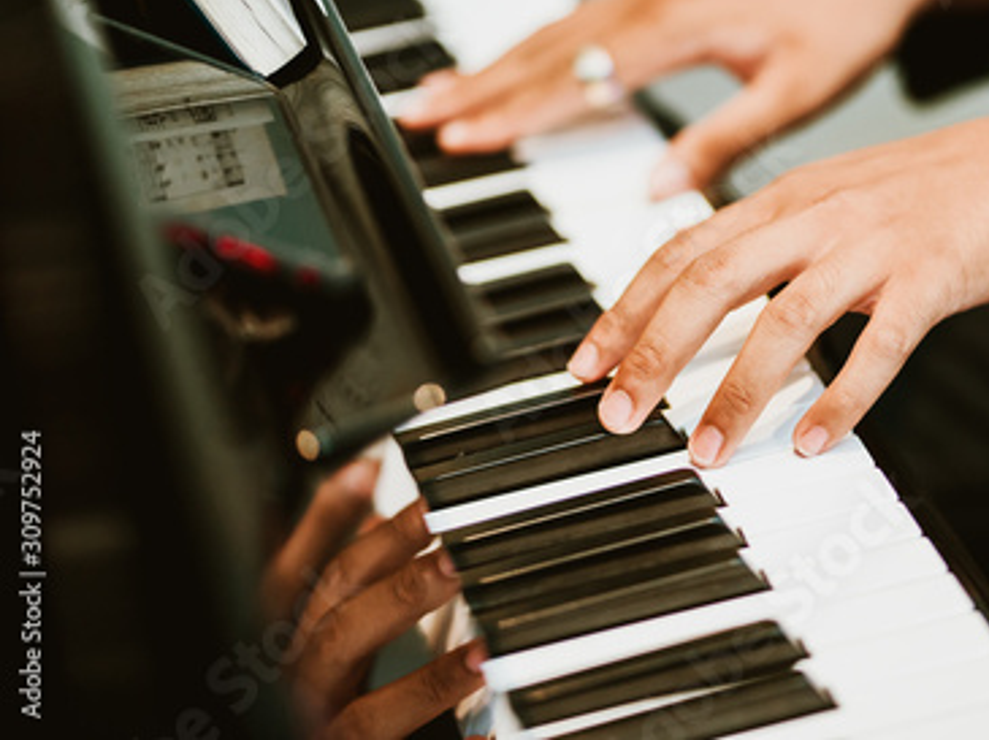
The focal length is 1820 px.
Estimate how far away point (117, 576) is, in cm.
54.9
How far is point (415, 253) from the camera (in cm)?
64.2
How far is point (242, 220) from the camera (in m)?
0.602
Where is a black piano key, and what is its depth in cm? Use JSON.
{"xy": [662, 673], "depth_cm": 53.4}
